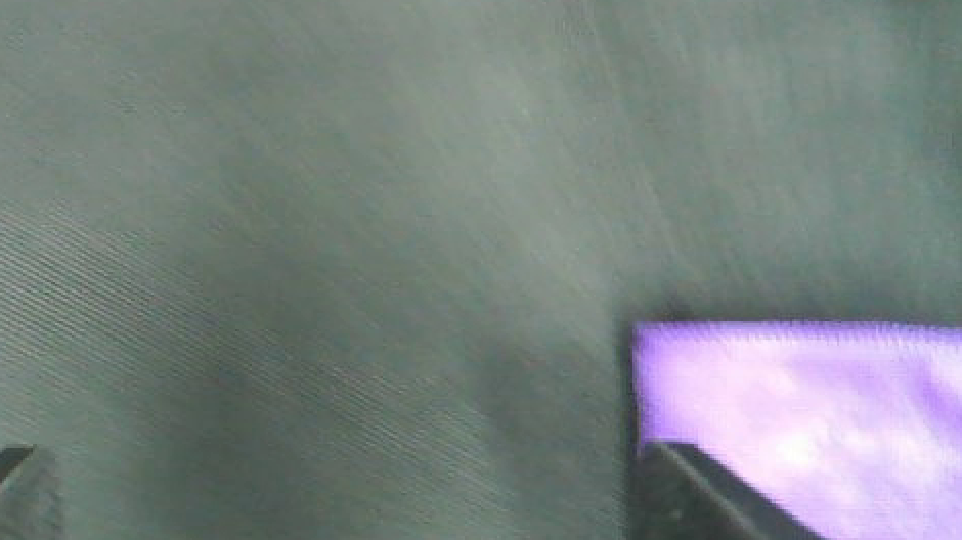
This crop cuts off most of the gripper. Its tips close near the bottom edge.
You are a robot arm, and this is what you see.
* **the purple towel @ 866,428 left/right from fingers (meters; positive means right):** 0.168
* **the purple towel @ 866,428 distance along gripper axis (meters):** 0.179
